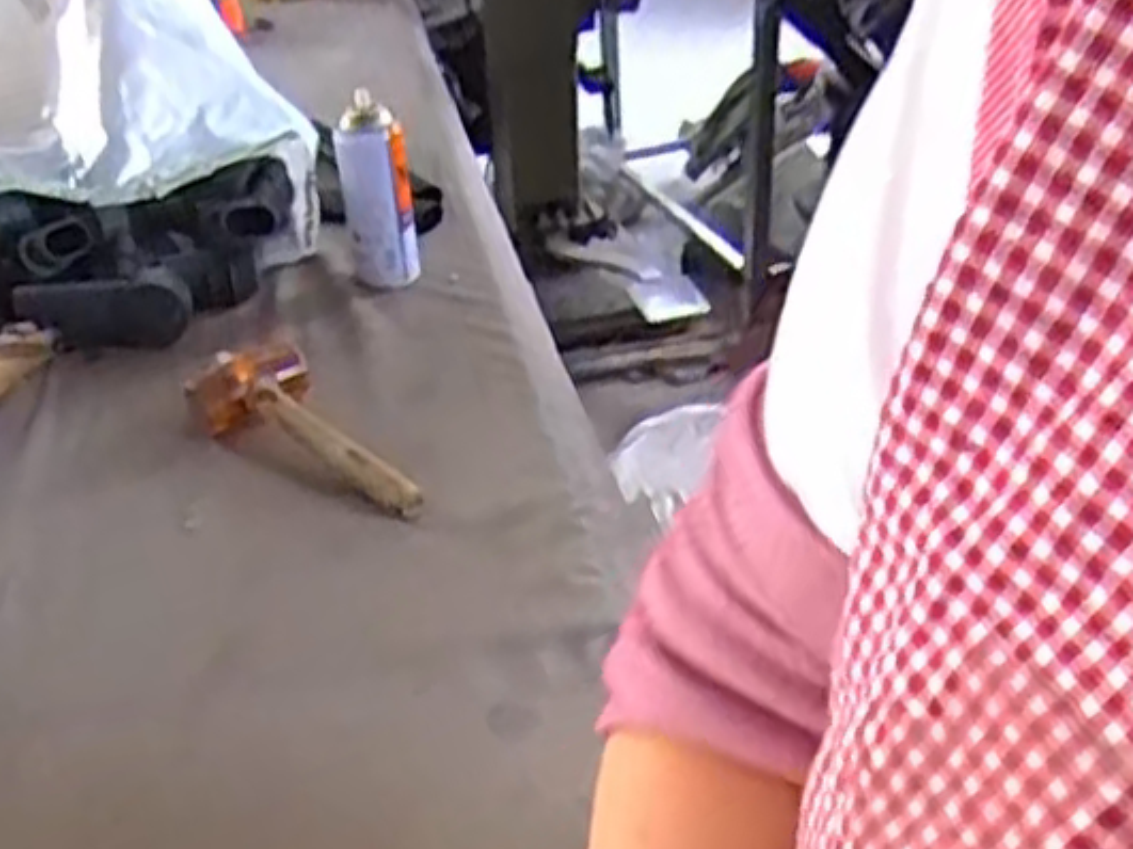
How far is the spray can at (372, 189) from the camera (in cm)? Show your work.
Opposite edges: (361, 88), (391, 291)
Actual span ≈ 20.5 cm
Span in the image = √((391 - 361)² + (291 - 88)²) = 205 px
Focal length ≈ 1290 px
Depth = focal length · actual span / span in the image = 1290 · 20.5 / 205 = 129.0 cm
